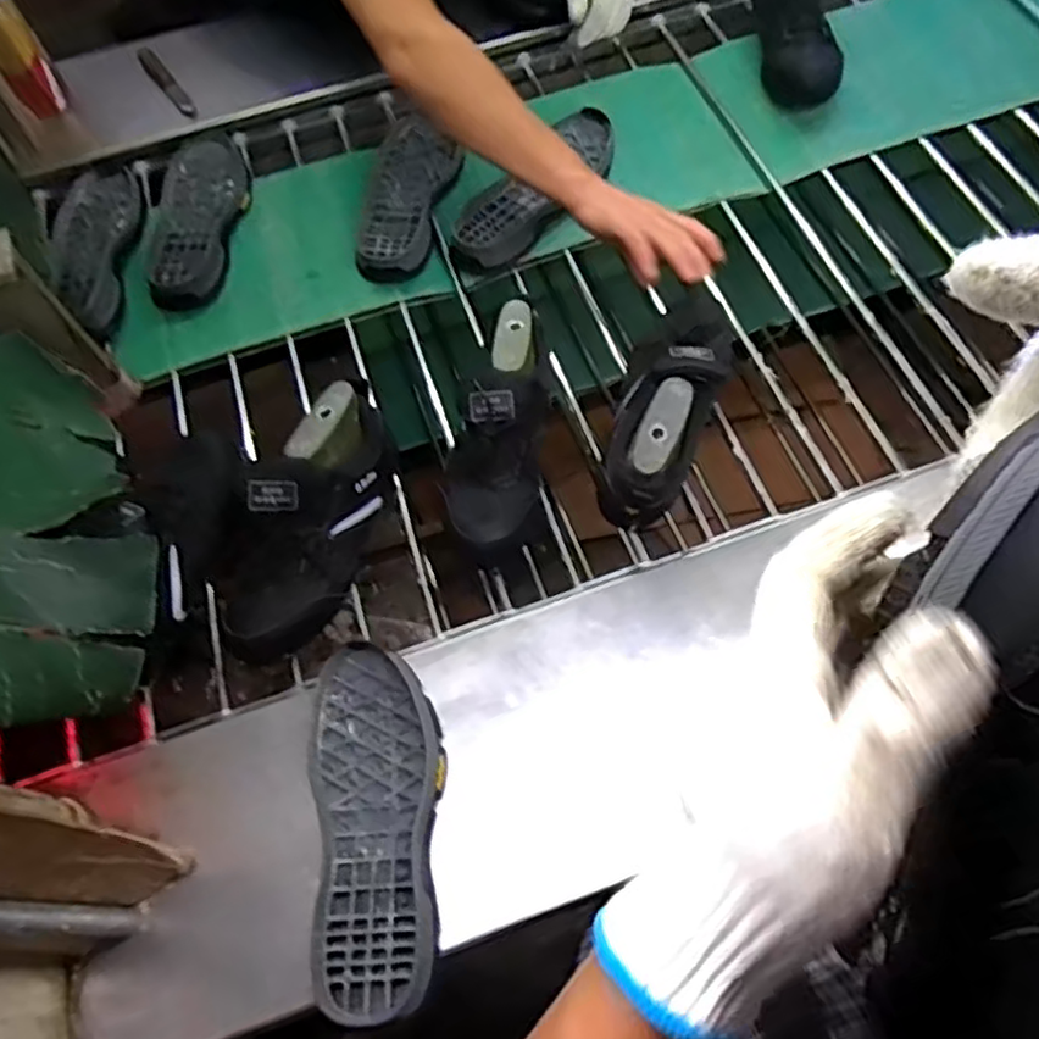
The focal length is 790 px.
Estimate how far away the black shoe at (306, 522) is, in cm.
76.3
